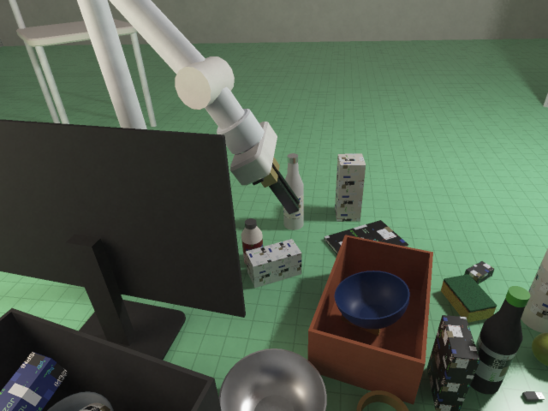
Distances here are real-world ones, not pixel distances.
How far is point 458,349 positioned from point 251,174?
17.01 inches

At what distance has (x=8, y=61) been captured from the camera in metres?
3.43

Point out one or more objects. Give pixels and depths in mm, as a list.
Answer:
- USB stick (533, 396): 689 mm
- monitor (122, 223): 655 mm

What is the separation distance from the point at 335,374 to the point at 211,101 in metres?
0.55

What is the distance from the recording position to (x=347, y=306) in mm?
782

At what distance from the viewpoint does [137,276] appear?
2.372ft

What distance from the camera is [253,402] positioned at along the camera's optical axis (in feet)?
2.31

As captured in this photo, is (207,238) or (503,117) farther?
(503,117)

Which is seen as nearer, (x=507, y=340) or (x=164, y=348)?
(x=507, y=340)

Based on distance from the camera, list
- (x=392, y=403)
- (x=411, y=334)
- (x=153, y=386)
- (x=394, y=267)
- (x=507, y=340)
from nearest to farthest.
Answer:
(x=153, y=386) < (x=507, y=340) < (x=392, y=403) < (x=411, y=334) < (x=394, y=267)

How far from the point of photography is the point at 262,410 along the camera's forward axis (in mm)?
693

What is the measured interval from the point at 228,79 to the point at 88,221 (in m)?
0.35

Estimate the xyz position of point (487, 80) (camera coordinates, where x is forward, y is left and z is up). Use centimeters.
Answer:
(234.2, -130.3, 76.0)

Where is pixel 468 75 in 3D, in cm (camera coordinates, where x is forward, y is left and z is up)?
(245.1, -124.3, 82.8)

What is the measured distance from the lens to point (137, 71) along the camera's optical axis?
2.91 m

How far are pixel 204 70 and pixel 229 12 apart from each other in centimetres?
345.8

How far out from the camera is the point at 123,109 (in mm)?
737

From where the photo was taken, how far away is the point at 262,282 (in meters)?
0.96
